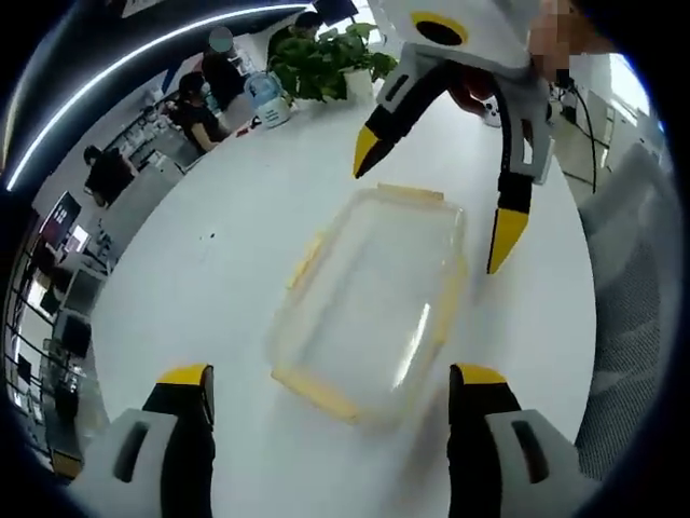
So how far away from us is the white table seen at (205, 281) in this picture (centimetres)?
31.4 cm.

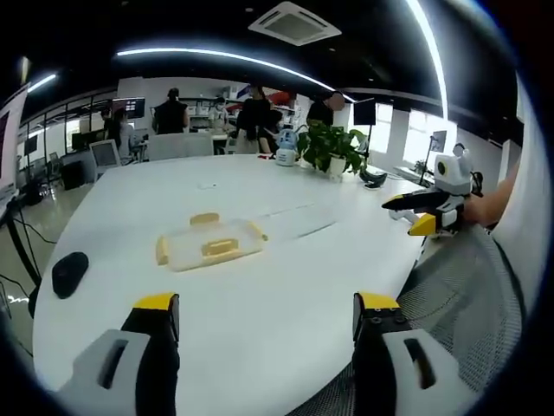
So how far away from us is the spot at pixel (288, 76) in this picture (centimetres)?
463.9 cm.

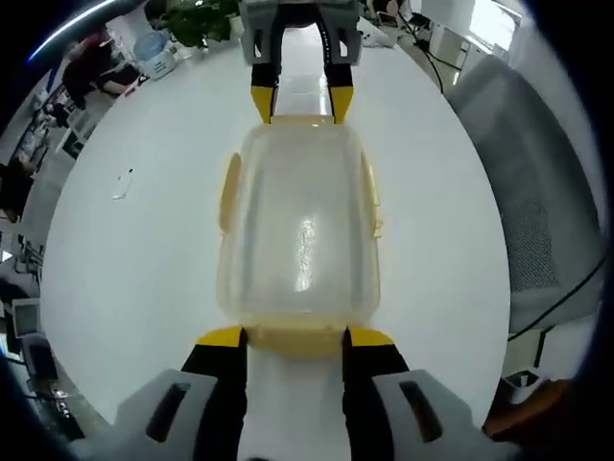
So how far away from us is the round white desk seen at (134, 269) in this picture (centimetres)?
19.3 cm.

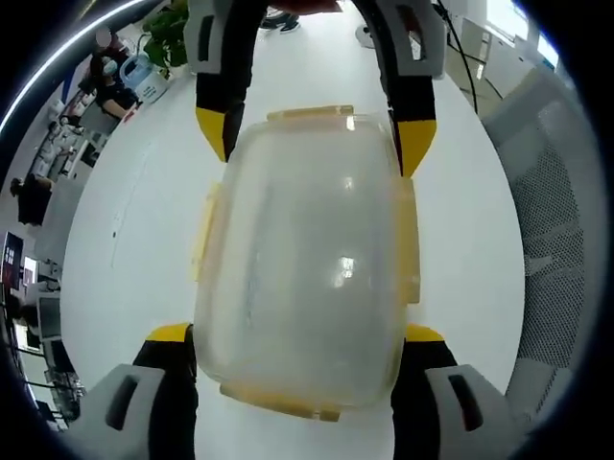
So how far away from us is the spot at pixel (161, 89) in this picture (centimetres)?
42.3 cm.

